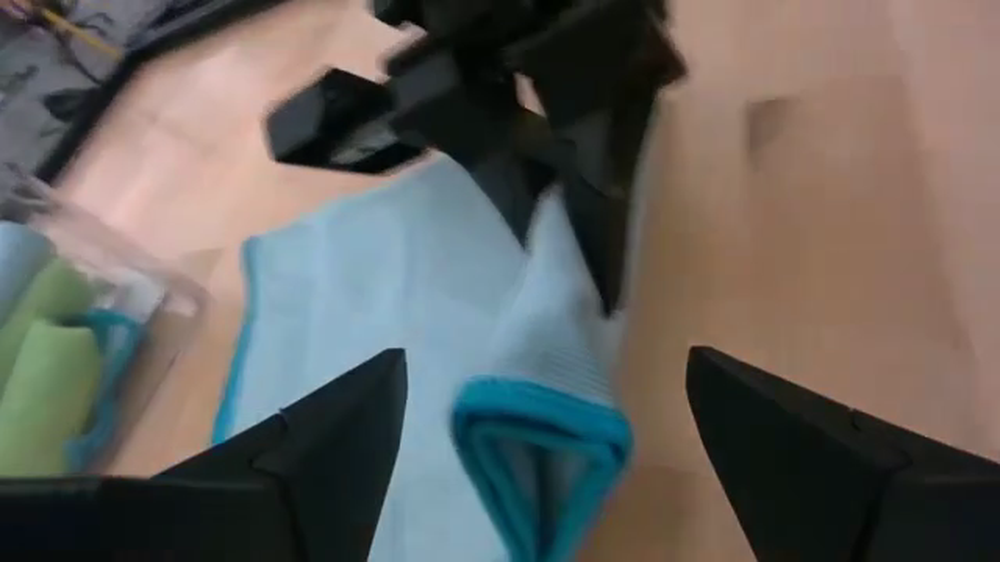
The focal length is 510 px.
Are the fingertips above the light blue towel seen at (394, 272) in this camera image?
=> No.
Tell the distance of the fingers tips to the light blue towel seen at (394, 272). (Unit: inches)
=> 5.3 in in a straight line.
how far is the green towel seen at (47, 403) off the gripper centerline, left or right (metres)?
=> Something like 0.225 m to the left.
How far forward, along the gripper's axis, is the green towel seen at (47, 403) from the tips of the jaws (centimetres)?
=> 10.4 cm or so.
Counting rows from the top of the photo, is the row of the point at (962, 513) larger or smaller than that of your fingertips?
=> The row number is larger for the point at (962, 513).
